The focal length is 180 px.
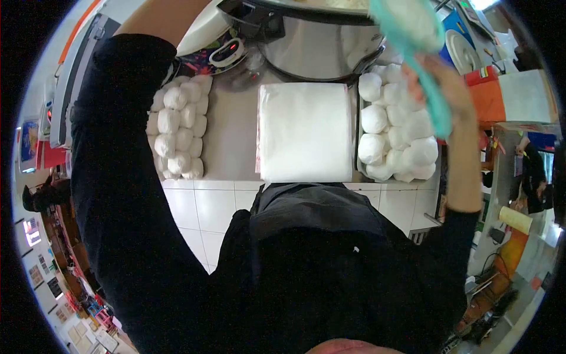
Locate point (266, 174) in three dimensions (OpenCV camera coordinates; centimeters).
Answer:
(-6.8, -2.4, 53.0)

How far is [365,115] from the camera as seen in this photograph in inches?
17.82

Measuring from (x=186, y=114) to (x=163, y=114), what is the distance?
0.246ft

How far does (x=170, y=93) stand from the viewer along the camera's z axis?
15.18 inches

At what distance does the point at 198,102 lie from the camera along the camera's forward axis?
1.489 ft

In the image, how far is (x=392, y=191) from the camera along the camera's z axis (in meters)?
1.34

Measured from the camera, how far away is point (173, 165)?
46.3 centimetres

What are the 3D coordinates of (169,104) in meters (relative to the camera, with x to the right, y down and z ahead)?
(-0.347, -0.225, 0.402)

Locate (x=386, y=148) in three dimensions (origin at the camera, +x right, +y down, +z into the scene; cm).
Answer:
(27.0, -9.4, 45.0)

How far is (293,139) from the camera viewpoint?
511mm

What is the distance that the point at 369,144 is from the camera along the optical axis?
0.44 meters

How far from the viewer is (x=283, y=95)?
48.8 centimetres

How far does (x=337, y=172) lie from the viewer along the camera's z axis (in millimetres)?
513
